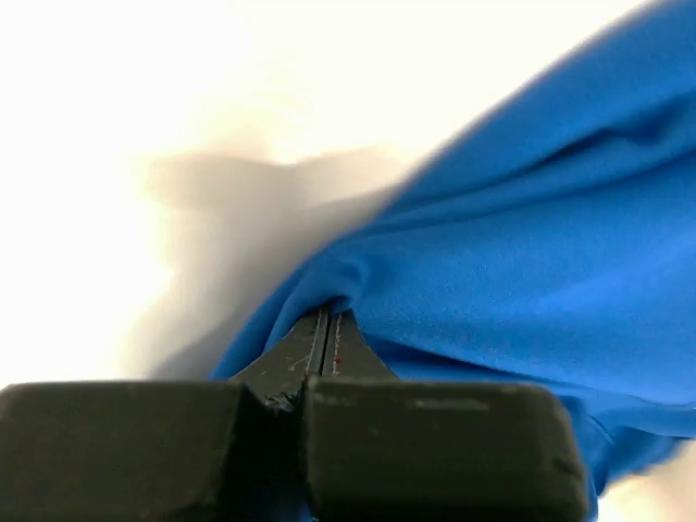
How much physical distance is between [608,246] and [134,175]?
166mm

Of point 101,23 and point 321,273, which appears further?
point 321,273

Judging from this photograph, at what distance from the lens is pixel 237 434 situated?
4.0 cm

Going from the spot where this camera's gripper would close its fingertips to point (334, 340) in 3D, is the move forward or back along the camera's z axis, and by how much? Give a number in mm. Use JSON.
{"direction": "back", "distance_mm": 44}

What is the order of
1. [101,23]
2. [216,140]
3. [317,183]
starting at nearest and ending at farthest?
[101,23], [216,140], [317,183]

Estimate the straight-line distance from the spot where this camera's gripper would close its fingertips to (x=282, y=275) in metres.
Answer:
0.025

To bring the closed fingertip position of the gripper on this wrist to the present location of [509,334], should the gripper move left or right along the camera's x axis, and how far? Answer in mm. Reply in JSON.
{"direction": "right", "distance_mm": 73}

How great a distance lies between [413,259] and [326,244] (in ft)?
0.107

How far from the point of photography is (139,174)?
11.9cm

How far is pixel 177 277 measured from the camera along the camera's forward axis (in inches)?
5.62

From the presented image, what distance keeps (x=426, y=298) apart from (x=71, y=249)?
116 mm

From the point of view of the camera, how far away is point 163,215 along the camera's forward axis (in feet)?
0.421

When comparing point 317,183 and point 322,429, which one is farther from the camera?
point 317,183

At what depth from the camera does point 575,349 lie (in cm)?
18.9

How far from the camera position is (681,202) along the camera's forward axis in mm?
160

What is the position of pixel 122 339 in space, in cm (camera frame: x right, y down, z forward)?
(-7.9, 2.6, 14.8)

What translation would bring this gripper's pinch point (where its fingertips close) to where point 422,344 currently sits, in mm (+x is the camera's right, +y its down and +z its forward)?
(35, 14, 18)

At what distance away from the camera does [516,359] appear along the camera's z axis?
18.1 centimetres

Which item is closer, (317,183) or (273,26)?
(273,26)

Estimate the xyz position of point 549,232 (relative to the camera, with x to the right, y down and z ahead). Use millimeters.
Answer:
(74, -12, 156)

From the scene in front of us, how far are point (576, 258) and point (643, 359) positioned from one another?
0.079 metres

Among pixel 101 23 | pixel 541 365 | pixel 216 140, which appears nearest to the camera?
pixel 101 23

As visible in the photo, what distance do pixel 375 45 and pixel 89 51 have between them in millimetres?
74

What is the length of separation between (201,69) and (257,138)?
24 mm

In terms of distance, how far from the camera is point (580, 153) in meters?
0.154

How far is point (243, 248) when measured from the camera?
0.479 feet

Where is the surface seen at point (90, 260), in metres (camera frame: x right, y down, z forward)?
(-0.077, -0.001, 0.127)
